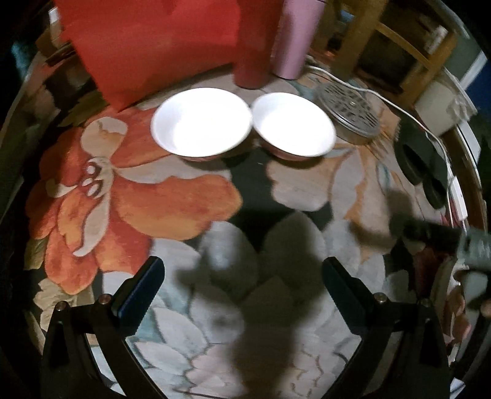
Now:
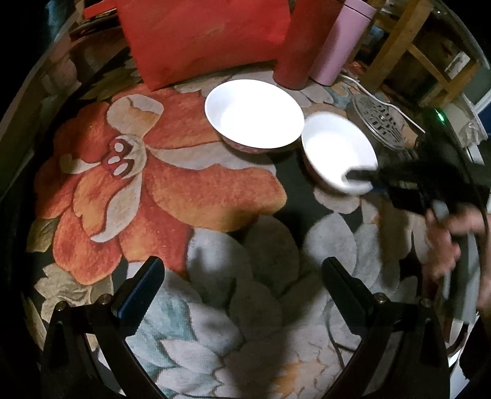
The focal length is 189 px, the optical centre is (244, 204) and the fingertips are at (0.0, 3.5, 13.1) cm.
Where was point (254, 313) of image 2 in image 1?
[215, 318]
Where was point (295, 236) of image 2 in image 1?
[251, 240]
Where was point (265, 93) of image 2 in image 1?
[212, 99]
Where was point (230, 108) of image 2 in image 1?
[181, 121]
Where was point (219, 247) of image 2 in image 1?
[176, 255]
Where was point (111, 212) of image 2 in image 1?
[87, 229]
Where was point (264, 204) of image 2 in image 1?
[217, 210]
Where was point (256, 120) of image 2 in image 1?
[207, 127]
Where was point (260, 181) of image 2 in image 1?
[213, 187]
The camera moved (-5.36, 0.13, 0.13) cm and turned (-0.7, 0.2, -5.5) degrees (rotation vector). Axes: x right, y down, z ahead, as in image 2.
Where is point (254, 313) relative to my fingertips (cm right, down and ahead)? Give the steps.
Same point in image 1: (215, 318)
Lens distortion: too large to triangulate
Depth ≈ 17.5 cm
Right of the camera ≈ 1.0 cm
Down from the camera ≈ 11.6 cm
From the fingertips = (right, down, depth) − fingertips = (1.0, 11.6, 17.5) − (0.0, 3.5, 13.1) = (1.0, 8.1, 4.4) cm
Is that point where the fingertips would close? no
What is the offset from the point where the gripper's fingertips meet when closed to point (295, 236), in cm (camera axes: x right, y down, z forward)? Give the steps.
Same point in image 1: (251, 240)
Lens distortion: small
Corrected for the turn = (251, 240) rotated by (0.7, -0.2, 5.5) degrees = (247, 238)
Shift in x = 247 − 295 = -48 px
Pixels from centre = 247 − 244 = 3 px
Depth = (focal length × move right − pixels from centre × move ahead) / shift = (189 × (-5.36) − 3 × 0.13) / (-48) = (-1013.04 − 0.39) / (-48) = -1013.43 / (-48) = 21.1 cm
Right of the camera ≈ 5.8 cm
Down from the camera ≈ 3.8 cm
From the fingertips = (right, down, depth) − fingertips = (5.8, 3.8, 21.1) − (0.0, 3.5, 13.1) = (5.8, 0.3, 8.0) cm
Is that point where the fingertips would close? no
